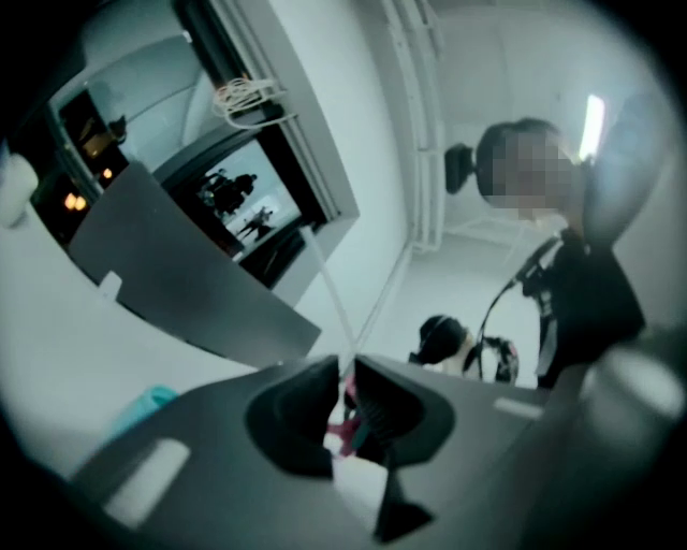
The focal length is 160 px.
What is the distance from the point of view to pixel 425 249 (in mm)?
2223

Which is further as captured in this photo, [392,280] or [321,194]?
[392,280]

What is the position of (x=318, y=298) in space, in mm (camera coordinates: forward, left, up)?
(911, 154, -131)

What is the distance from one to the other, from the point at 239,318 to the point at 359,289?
3.321ft

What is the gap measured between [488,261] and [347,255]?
2135 millimetres

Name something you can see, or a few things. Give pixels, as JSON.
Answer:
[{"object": "tube", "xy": [331, 289]}]

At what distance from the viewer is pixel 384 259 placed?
5.515 ft

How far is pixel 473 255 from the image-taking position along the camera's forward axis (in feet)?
6.443

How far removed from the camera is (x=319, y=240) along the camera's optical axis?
1051 mm

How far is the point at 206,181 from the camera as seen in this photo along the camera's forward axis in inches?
25.85

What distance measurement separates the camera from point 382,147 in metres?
1.130

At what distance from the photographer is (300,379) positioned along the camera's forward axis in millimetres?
73

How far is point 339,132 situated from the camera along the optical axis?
0.718 m

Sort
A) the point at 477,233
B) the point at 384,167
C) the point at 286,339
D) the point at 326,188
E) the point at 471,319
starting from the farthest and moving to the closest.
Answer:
1. the point at 477,233
2. the point at 471,319
3. the point at 384,167
4. the point at 326,188
5. the point at 286,339

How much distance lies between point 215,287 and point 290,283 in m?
0.567

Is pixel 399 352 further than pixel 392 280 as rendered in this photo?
No

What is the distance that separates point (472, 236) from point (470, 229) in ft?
0.475

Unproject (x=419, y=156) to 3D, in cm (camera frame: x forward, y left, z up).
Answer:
(131.4, -74.1, 119.2)
